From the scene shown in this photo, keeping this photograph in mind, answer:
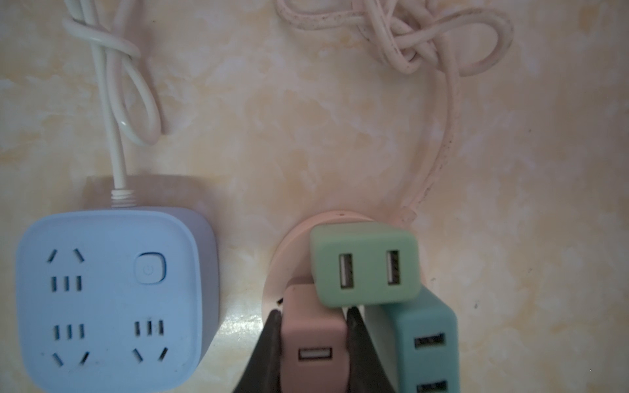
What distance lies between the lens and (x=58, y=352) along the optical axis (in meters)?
0.120

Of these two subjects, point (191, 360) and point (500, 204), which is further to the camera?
point (500, 204)

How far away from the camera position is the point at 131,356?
12.2cm

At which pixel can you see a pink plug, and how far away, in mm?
(313, 340), 77 mm

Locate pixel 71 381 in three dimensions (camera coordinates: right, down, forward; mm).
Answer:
(-133, 95, 121)

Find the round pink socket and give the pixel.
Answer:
(286, 259)

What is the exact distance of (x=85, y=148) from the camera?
14.4cm

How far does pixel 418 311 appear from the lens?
8.6cm

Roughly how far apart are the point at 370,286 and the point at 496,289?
147 mm

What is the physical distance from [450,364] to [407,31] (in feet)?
0.532

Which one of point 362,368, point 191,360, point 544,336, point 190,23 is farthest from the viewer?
point 544,336

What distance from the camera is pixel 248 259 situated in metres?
0.153

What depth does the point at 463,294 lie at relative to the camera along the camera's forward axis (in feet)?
0.537

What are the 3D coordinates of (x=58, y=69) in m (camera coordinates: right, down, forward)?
(-0.163, -0.077, 0.141)

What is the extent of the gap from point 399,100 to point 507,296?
0.523 ft

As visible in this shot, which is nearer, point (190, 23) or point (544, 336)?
point (190, 23)

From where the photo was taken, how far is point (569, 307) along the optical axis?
169 mm

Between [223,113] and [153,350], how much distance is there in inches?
5.45

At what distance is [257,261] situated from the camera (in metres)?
0.153
